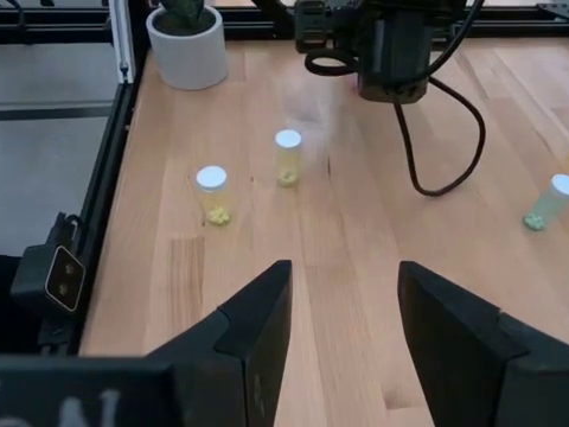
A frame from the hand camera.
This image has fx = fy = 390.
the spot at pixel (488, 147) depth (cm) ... 47
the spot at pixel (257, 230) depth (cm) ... 39
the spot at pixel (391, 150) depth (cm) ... 46
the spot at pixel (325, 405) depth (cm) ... 29
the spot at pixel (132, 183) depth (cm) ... 44
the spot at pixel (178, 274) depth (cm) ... 36
